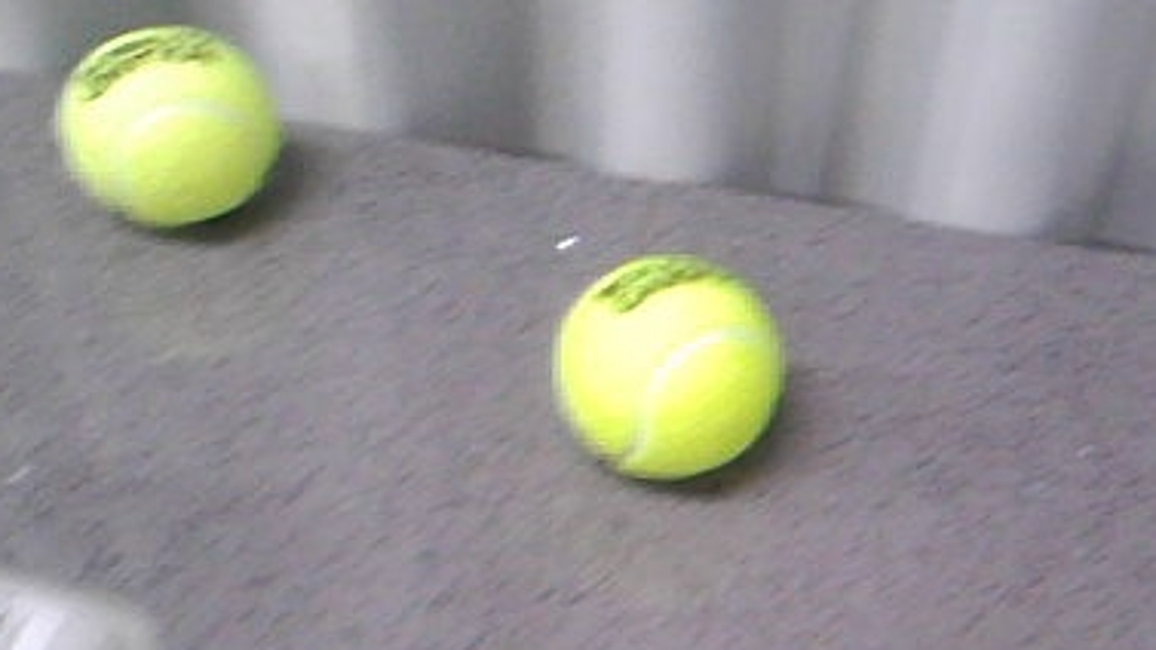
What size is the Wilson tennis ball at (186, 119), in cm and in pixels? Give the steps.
Real size ≈ 7.0 cm
Edge pixels: (64, 160), (268, 92)
Apparent size = √((268 − 64)² + (160 − 92)²) = 215 px
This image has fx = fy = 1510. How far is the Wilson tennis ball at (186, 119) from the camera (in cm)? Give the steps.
Depth = focal length × real size ÷ apparent size = 1510 × 7.0 ÷ 215 = 49.2 cm
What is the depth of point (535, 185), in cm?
58.4
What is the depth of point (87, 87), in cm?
50.3
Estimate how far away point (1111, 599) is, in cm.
45.4
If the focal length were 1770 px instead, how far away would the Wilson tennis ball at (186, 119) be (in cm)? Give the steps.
Depth = focal length × real size ÷ apparent size = 1770 × 7.0 ÷ 215 = 57.6 cm
